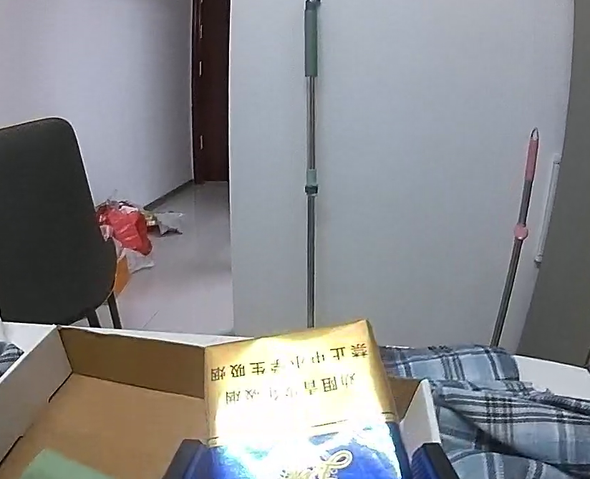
camera to pixel (381,300) distance pls
Use meters. 1.32 m
Is pixel (305,152) more distant from the camera than 0.61 m? Yes
Need to know the nearer one: pixel (508,339) or pixel (321,384). Pixel (321,384)
